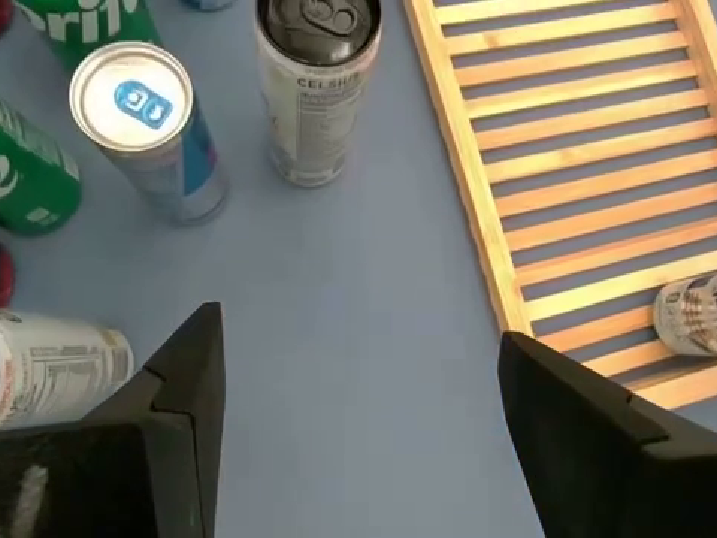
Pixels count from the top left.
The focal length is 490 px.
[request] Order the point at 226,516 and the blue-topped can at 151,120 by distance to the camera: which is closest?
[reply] the blue-topped can at 151,120
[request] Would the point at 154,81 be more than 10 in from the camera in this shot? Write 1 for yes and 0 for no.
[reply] 0
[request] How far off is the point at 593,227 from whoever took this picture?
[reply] 14.8 in
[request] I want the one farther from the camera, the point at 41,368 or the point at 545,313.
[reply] the point at 545,313
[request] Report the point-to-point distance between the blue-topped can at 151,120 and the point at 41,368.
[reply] 4.4 in
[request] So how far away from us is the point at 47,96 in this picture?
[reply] 13.1 in
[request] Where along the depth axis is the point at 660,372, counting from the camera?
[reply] 14.4 in
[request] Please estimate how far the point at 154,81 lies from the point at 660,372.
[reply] 15.4 in
